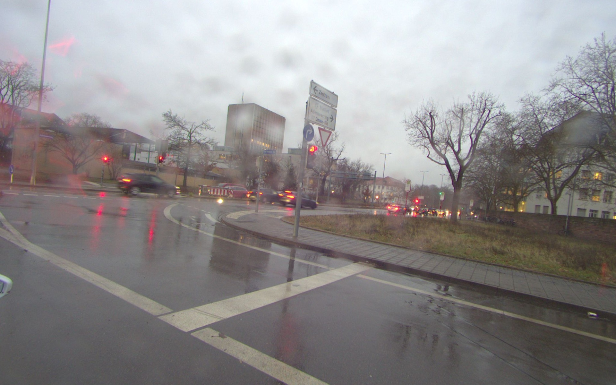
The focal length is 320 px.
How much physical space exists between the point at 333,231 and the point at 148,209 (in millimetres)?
8376

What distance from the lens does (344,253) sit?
29.9 feet

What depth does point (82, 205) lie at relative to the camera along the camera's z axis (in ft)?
42.6

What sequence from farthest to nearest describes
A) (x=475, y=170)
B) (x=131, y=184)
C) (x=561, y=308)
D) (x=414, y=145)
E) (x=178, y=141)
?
(x=475, y=170) → (x=178, y=141) → (x=414, y=145) → (x=131, y=184) → (x=561, y=308)

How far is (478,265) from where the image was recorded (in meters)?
9.44

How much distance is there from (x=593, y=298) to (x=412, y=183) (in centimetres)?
2415

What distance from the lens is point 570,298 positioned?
22.8 ft

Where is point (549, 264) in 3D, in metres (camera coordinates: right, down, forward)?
(7.70, 1.96, 10.14)

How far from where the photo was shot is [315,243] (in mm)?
10116

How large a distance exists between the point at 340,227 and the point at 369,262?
5589mm

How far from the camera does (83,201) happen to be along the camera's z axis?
560 inches

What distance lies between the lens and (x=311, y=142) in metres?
11.2

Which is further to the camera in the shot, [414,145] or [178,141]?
[178,141]

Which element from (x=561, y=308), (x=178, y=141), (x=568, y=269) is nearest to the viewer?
(x=561, y=308)

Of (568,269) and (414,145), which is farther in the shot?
(414,145)

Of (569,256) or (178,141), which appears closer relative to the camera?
(569,256)

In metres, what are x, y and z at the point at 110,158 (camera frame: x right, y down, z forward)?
(-27.11, -5.54, 43.26)

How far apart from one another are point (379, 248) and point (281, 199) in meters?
20.6

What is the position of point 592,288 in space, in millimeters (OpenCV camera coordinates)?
(7198, 2132, 8041)

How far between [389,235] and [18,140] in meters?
13.5

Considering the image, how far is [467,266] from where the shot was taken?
29.9 ft

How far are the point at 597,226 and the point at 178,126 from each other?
5672cm

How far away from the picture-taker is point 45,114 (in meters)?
10.6
